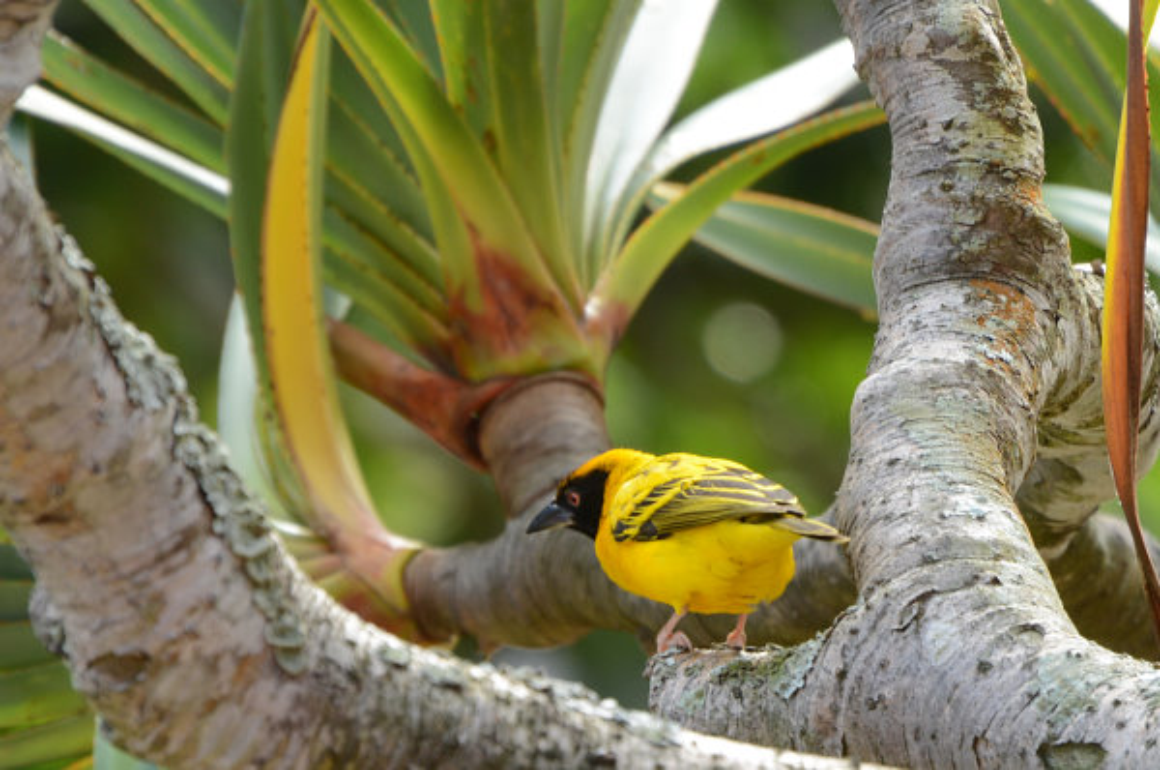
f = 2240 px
[request] Which has the lower depth value, the point at [294, 635] or the yellow weaver bird?
[reply] point at [294, 635]
[request] the depth at the point at [946, 387]? Report lengths in inches. Leave out the unit.
[reply] 33.0
[request] How far apart are the yellow weaver bird near [687, 531] and the point at [637, 140] in real space, point to point? Report lengths in inches. Leave out the unit.
[reply] 16.5
